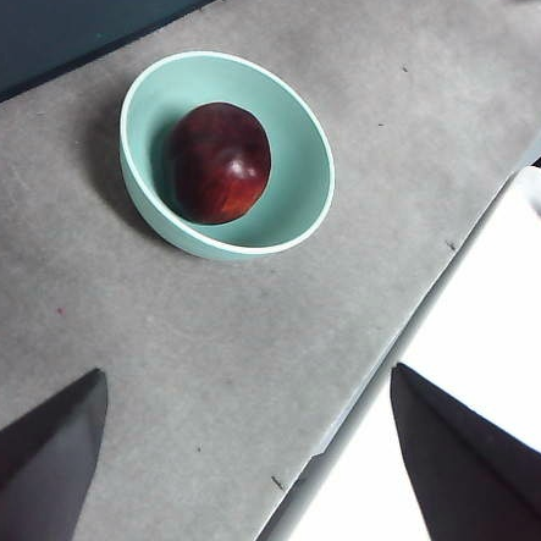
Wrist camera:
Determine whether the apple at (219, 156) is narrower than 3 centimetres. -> Nope.
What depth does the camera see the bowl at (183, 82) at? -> 31.6 centimetres.
